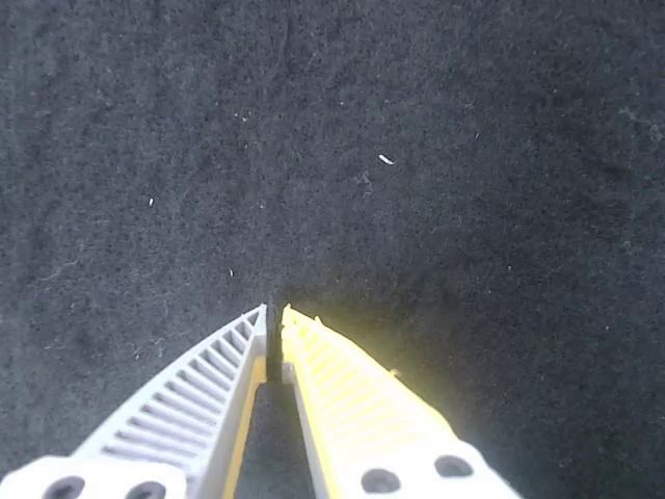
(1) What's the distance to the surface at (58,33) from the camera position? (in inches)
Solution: 6 in
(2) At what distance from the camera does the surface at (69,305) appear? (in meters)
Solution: 0.13 m
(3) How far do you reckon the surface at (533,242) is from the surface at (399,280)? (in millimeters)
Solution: 40 mm
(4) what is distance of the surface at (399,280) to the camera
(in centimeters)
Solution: 14 cm
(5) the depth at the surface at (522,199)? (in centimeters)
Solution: 14 cm
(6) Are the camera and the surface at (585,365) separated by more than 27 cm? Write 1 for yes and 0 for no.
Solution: 0
